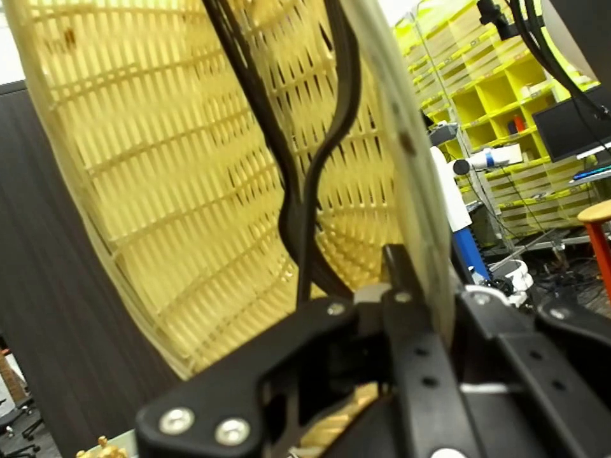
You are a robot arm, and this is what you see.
Q: Less than 0.05 metres from the camera: is that where point [229, 373] is? Return JSON.
A: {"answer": false}
Q: Point [337, 401] further away than point [510, 213]? Return JSON.
A: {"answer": false}
Q: camera to point [492, 83] distance pls
In m, please. Return JSON.
A: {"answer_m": 3.96}
